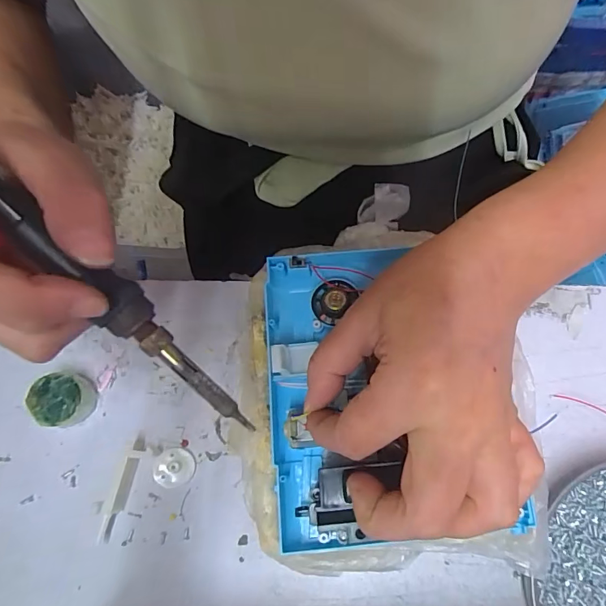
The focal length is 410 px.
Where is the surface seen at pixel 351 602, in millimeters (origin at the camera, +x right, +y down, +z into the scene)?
(29, 174, 216)

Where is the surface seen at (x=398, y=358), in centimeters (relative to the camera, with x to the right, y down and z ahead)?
(3.8, 2.2, 15.1)

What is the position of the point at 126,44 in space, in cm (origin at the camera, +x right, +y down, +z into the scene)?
(-8.8, -13.2, 25.0)

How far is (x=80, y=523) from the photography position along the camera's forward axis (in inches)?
9.99

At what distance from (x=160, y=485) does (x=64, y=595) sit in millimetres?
75

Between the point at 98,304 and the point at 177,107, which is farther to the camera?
the point at 177,107

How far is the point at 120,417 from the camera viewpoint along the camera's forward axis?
0.903ft

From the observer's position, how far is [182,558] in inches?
9.39

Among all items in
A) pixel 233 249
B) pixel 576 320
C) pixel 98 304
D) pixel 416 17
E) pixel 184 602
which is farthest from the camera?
pixel 233 249

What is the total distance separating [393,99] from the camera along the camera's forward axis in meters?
0.23

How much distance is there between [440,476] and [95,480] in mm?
220

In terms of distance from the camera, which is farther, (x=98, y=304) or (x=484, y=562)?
(x=484, y=562)

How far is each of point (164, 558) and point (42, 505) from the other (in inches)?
3.23

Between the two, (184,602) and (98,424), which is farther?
(98,424)

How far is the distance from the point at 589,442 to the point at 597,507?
0.122 ft

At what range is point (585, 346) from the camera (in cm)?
25.1

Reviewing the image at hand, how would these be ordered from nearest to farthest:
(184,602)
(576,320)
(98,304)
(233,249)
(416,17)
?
(98,304) → (416,17) → (184,602) → (576,320) → (233,249)

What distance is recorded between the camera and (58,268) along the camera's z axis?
7.02 inches

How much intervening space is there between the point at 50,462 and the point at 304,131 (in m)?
0.26

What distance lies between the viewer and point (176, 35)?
0.23 metres

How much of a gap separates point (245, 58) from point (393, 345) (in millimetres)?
171

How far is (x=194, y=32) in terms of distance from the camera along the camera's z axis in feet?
0.74

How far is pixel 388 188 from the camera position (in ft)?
0.85
